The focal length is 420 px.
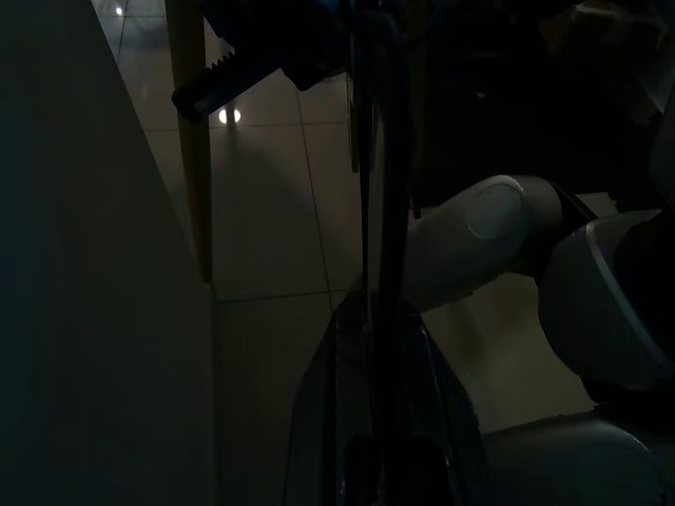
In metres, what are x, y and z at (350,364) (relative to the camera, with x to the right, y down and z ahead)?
(0.002, 0.021, 0.079)

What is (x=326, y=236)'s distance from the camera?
999 millimetres

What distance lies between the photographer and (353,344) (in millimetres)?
82

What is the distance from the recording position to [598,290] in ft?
0.825

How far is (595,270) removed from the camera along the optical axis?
0.254m

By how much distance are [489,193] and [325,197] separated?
736 millimetres

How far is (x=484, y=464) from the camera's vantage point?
6.5 centimetres

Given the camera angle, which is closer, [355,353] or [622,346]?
[355,353]

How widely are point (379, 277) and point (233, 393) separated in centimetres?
80.3

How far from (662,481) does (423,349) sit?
26.1cm

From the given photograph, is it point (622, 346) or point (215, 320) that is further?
point (215, 320)

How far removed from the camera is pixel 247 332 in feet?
2.808

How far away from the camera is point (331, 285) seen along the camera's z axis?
93.5cm

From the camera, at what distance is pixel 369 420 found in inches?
2.77

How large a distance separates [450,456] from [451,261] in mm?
308

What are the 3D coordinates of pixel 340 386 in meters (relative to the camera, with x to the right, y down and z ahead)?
(0.000, 0.024, 0.075)

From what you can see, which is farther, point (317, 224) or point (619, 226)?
point (317, 224)

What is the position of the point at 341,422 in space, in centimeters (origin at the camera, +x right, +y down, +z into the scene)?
(0.0, 2.9, 7.0)

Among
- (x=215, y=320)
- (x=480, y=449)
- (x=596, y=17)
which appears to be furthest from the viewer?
(x=596, y=17)

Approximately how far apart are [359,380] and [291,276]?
0.874 m

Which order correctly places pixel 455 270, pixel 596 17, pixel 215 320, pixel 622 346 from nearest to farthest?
pixel 622 346 → pixel 455 270 → pixel 215 320 → pixel 596 17

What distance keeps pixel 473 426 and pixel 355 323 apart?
0.030 meters

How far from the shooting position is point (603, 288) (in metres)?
0.248
